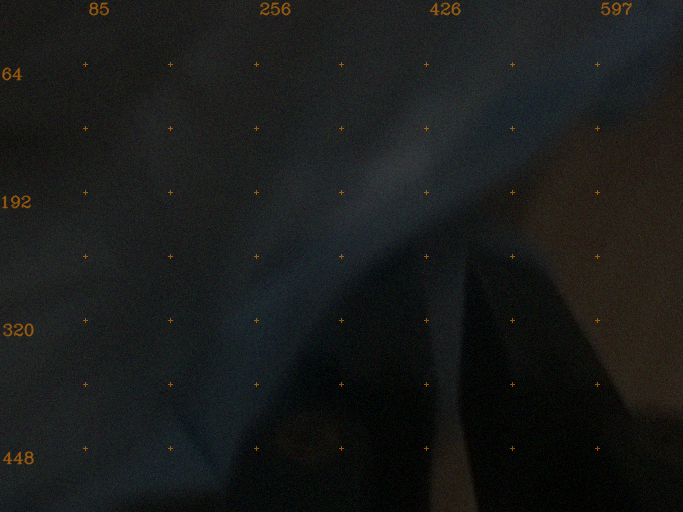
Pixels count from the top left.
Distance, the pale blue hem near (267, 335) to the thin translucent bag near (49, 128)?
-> 2.7 cm.
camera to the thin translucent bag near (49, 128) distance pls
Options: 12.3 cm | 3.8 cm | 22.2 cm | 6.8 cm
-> 6.8 cm
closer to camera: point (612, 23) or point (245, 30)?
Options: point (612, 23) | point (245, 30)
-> point (245, 30)
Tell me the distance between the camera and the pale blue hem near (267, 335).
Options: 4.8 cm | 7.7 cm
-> 7.7 cm
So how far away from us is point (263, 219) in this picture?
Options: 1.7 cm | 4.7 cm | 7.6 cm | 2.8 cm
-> 7.6 cm
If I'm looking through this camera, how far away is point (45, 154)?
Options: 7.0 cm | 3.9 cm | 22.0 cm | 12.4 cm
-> 7.0 cm
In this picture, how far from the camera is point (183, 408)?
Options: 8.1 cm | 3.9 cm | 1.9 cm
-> 8.1 cm
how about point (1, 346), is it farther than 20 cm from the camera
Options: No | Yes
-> No
